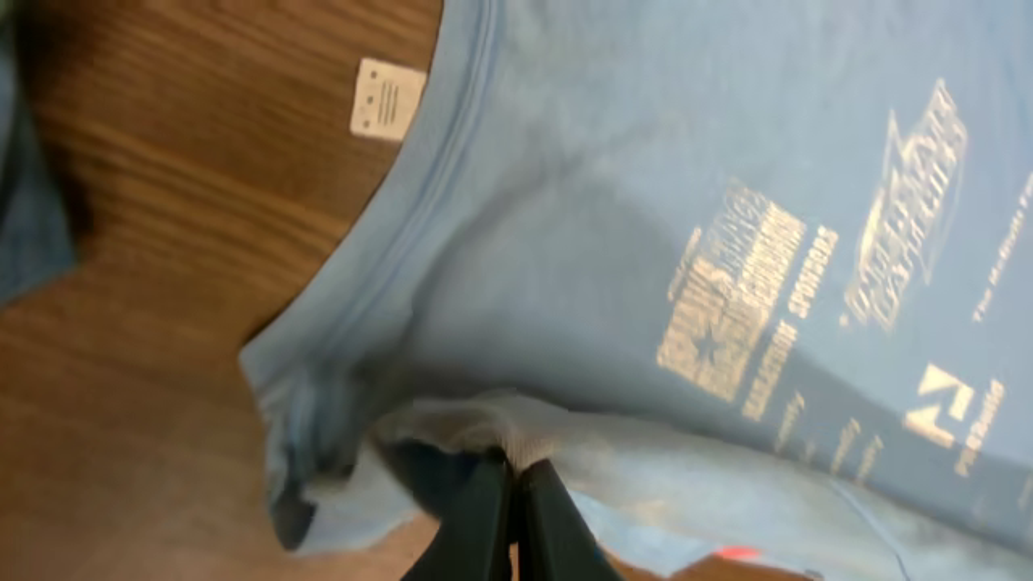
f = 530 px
Please provide the camera-relative position of the small white tag as an (x, y, z) triple in cm, using the convention x forward, y right, z down.
[19.0, -4.7, -7.6]
